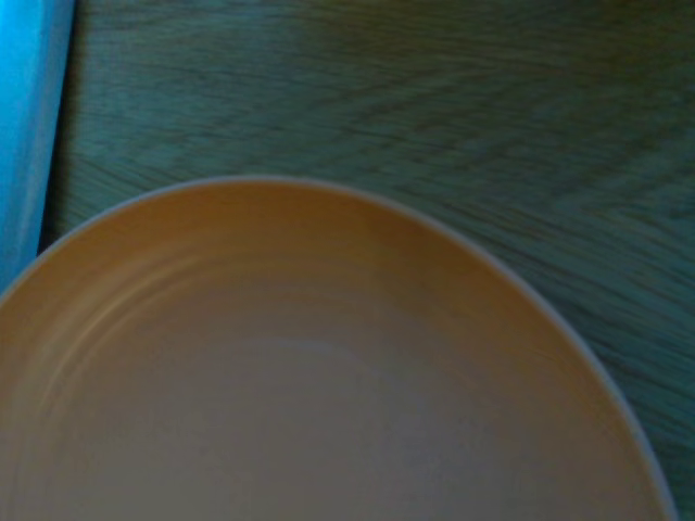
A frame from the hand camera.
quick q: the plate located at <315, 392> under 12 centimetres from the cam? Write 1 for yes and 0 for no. 0
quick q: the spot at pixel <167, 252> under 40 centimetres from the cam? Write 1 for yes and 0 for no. 1
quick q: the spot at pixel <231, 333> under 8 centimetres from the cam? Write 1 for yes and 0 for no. 0
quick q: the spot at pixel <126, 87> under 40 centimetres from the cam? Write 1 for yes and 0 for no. 1
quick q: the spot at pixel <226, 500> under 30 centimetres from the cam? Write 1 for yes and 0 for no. 1
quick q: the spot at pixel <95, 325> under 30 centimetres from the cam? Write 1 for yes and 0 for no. 1
